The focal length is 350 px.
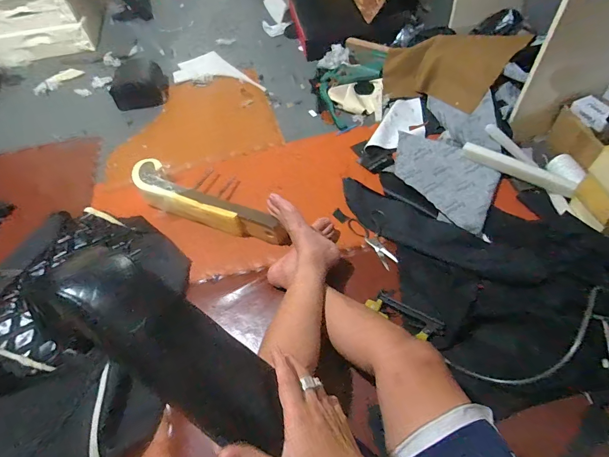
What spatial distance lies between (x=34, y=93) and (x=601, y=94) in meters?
2.146

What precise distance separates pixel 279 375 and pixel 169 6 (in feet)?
6.911

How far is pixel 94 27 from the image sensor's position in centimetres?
170.8

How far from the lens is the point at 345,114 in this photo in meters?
1.270

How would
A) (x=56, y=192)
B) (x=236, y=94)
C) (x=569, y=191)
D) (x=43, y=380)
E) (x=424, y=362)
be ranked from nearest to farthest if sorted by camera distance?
(x=424, y=362)
(x=43, y=380)
(x=569, y=191)
(x=56, y=192)
(x=236, y=94)

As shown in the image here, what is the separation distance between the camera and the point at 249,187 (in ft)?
3.721

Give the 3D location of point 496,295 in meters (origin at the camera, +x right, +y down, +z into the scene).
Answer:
(0.474, 0.165, 0.834)

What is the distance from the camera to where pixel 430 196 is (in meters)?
1.002

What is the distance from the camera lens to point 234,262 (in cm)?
98.2

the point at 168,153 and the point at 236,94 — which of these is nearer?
the point at 168,153

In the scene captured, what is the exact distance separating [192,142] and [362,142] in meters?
0.611

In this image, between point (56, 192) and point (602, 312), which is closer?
point (602, 312)

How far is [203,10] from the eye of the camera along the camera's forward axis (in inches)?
71.88

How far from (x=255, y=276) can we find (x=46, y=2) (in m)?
1.555

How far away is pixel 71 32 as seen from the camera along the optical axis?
5.318ft

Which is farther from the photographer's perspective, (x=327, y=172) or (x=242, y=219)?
(x=327, y=172)

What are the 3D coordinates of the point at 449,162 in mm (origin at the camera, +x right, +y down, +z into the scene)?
(449, -203, 1053)

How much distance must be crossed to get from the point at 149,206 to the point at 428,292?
84.6 centimetres

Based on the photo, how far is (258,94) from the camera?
4.489 feet

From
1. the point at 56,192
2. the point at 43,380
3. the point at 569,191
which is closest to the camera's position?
the point at 43,380

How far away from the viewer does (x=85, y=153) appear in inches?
50.45

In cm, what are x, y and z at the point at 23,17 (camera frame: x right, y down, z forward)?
(-120.6, -91.2, 158.0)

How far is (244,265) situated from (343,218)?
32.1cm
